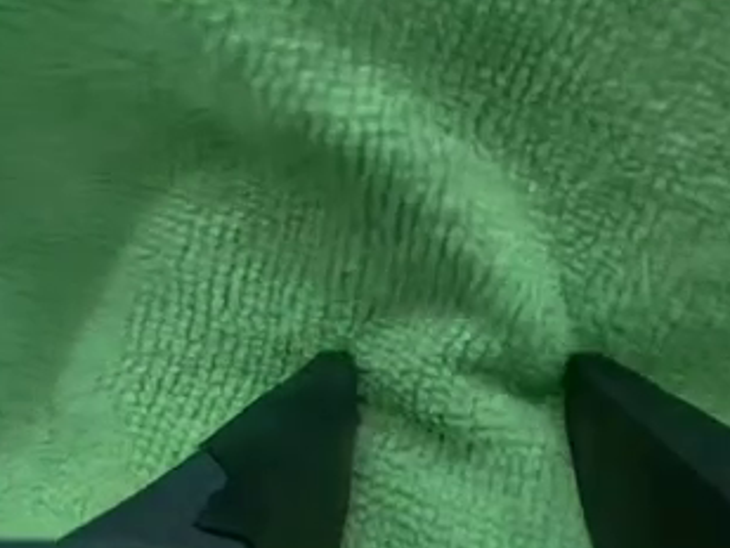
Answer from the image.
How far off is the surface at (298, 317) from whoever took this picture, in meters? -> 0.104
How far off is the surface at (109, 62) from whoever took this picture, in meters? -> 0.093
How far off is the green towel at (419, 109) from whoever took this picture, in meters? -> 0.094
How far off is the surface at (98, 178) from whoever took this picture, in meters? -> 0.103
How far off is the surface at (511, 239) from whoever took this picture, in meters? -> 0.097
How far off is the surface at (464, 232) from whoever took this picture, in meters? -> 0.095
